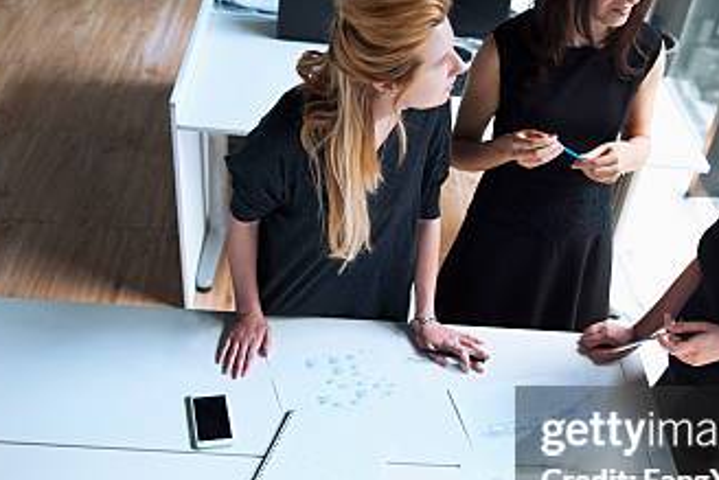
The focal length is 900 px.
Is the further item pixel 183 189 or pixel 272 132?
pixel 183 189

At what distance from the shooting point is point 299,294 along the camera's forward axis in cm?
185

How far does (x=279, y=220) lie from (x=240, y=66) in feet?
4.39

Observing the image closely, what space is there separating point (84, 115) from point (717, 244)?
3.09 meters

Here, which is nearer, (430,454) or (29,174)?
(430,454)

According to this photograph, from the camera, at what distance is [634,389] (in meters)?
1.75

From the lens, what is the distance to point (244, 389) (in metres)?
1.66

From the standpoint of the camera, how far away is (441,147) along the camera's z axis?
177 centimetres

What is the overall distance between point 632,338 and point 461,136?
59 cm

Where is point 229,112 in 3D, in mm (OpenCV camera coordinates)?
(-383, -372, 2708)

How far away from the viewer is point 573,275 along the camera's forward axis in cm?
217

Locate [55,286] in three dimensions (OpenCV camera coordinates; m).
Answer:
(-1.04, 0.16, 3.12)

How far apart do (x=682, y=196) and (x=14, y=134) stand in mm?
2860

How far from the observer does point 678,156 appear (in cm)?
277

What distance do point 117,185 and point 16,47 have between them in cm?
134

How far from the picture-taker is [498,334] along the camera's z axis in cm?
185

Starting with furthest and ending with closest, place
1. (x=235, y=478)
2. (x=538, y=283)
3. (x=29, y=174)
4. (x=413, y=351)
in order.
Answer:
(x=29, y=174), (x=538, y=283), (x=413, y=351), (x=235, y=478)

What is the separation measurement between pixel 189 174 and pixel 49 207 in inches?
34.8

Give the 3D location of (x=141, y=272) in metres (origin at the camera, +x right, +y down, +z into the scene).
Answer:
(-0.77, 0.12, 3.22)

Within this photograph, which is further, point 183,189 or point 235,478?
point 183,189

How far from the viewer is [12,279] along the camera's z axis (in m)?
3.14

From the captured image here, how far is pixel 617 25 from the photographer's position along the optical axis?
186cm

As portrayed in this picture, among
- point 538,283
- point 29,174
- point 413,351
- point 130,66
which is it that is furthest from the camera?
point 130,66
